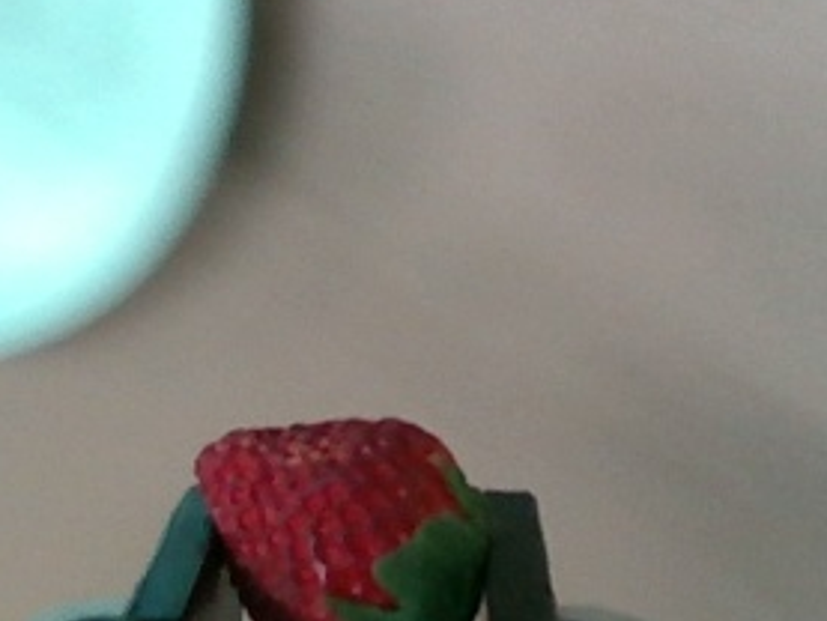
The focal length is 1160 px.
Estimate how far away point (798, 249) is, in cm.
27.5
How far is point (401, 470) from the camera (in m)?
0.136
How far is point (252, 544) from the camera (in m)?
0.134
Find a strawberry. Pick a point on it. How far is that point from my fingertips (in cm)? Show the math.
Where the fingertips would meet: at (357, 599), depth ~ 16.4 cm
Strawberry: at (335, 535), depth ~ 12.9 cm
Forward = object depth - fingertip depth = 12.9 - 16.4 = -3.5 cm
Right of the fingertips ~ 0.0 cm
Down from the fingertips ~ -2.1 cm
Total distance = sqrt(forward**2 + right**2 + down**2) = sqrt((-3.5)**2 + 0.0**2 + (-2.1)**2) = 4.1 cm
